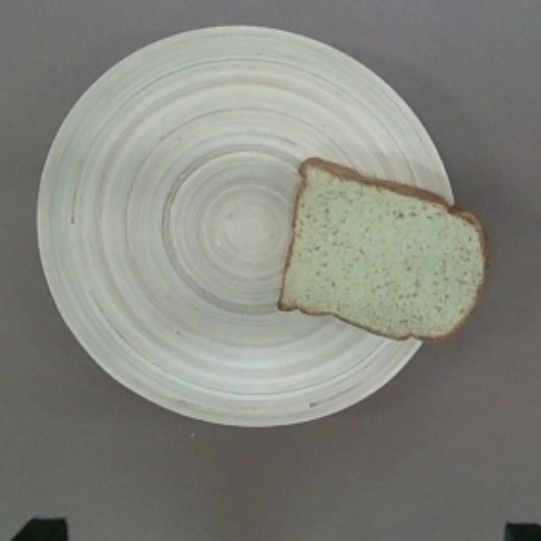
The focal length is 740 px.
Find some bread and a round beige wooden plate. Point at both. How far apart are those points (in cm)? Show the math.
Bread: at (388, 259), depth ≈ 52.3 cm
Round beige wooden plate: at (167, 192), depth ≈ 54.4 cm
Difference across the image ≈ 16.8 cm
Depth difference = 54.4 − 52.3 = 2.1 cm
Distance = √(difference across the image² + depth difference²) = √(16.8² + 2.1²) = 16.9 cm
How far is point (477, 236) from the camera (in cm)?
50.1
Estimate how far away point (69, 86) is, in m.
0.532
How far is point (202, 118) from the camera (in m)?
0.523
